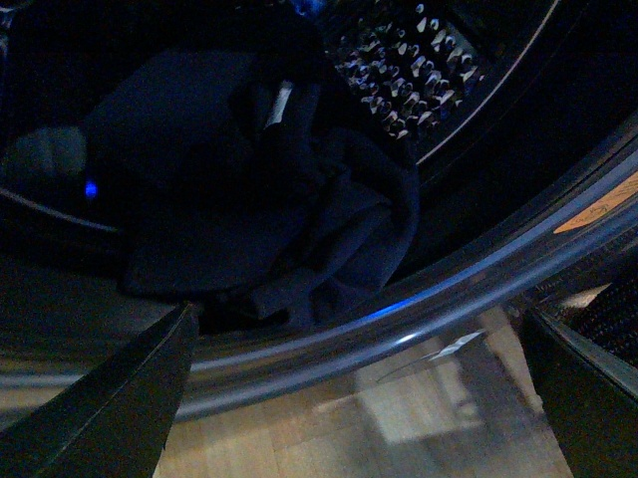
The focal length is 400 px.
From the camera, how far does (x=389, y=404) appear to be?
0.59m

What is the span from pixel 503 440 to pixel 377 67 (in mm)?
553

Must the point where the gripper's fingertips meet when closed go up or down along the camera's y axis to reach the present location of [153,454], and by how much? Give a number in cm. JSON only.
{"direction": "down", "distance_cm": 2.5}

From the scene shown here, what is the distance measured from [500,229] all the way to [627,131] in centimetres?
8.1

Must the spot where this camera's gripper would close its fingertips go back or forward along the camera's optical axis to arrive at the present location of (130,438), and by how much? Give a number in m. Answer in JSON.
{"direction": "back", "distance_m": 0.029}

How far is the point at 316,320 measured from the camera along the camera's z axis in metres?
0.26

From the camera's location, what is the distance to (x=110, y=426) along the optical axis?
0.07 m

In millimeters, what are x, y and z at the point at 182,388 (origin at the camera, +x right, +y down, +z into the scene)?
(-32, 34, 93)

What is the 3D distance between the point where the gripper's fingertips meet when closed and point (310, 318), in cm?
15.6

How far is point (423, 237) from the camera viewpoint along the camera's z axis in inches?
11.33

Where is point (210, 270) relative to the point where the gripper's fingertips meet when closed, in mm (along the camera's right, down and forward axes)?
(-78, -2, 147)

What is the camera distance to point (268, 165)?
1.004ft

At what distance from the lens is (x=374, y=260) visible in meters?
0.26

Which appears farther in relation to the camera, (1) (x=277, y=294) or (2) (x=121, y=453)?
(1) (x=277, y=294)

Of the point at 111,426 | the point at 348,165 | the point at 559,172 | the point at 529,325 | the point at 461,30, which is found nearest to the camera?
the point at 111,426

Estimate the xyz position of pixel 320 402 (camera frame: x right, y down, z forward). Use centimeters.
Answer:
(0.3, 23.1, 57.9)

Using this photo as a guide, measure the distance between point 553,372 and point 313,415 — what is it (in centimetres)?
52.9

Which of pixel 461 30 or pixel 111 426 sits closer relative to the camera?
pixel 111 426

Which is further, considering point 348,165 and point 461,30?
point 461,30

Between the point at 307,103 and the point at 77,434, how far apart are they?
27.4cm

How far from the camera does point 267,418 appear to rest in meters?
0.56

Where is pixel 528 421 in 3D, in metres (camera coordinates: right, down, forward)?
(0.319, 0.269, 0.598)

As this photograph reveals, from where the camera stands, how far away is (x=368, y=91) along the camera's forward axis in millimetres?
500

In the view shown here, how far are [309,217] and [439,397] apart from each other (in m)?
0.46

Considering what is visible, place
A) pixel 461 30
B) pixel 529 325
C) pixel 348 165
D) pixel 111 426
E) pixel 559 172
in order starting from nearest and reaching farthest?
1. pixel 111 426
2. pixel 529 325
3. pixel 559 172
4. pixel 348 165
5. pixel 461 30

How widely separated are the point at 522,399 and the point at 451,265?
476 millimetres

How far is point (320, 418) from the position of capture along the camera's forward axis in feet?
1.86
